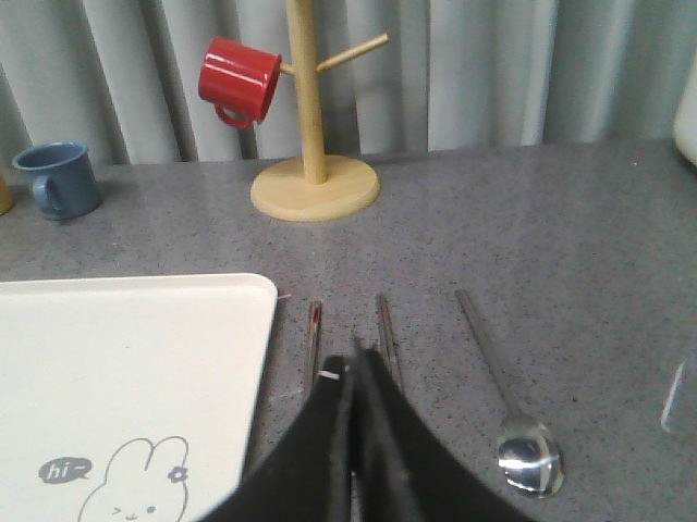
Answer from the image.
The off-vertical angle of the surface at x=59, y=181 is 1 deg.
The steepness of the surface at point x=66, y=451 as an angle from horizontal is 0 deg.
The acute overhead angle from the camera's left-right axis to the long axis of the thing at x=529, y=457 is 90 deg.
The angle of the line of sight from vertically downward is 55 deg.
